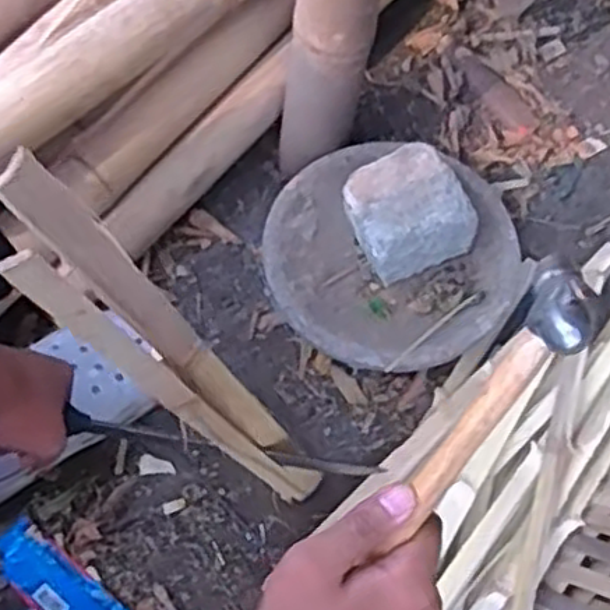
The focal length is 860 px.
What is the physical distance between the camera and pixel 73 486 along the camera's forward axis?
2.661 ft

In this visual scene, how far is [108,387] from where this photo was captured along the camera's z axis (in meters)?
0.808

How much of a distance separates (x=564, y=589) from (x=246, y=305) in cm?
42.2

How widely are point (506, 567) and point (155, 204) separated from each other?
491mm

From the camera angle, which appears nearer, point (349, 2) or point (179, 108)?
point (349, 2)

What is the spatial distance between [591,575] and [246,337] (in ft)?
1.339

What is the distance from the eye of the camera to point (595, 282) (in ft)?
2.847

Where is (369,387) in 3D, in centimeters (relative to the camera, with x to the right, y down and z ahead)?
(6.5, 8.4, 86.6)

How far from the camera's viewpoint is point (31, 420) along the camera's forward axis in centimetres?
60.4

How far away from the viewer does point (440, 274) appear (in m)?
0.872

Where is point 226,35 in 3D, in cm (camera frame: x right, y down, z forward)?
(-7.7, -26.8, 90.6)

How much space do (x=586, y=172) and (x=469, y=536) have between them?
0.446 m

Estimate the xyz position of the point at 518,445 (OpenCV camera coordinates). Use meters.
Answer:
(0.205, 0.135, 0.808)

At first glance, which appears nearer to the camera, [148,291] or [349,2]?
[148,291]

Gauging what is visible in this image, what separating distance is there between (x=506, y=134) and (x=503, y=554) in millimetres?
474

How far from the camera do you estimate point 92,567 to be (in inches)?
30.91

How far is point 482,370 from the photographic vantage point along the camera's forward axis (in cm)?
85.0

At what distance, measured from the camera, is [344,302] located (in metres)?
0.862

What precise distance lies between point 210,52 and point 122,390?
351 mm

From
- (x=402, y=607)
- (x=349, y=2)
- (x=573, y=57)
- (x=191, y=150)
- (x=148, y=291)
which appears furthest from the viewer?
(x=573, y=57)

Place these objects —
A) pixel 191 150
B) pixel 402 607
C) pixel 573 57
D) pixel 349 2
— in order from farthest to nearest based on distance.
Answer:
pixel 573 57, pixel 191 150, pixel 349 2, pixel 402 607

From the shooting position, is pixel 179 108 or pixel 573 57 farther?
pixel 573 57

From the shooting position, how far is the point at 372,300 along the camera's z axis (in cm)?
86.8
